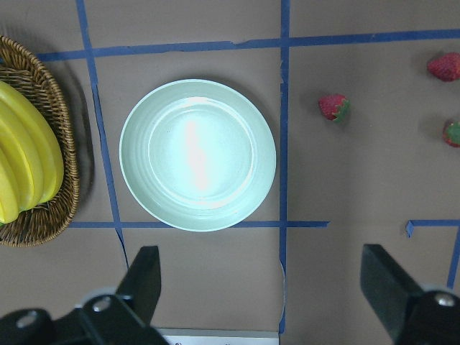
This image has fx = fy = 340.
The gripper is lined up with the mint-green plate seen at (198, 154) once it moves 6.5 centimeters left and 0.4 centimeters up.
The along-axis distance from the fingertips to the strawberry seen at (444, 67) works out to 23.8 centimeters.
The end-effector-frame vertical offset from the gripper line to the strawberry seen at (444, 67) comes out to 10.7 centimeters up.
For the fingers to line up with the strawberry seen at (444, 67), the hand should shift 21.1 centimeters right.
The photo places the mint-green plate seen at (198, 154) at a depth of 43.4 centimeters.
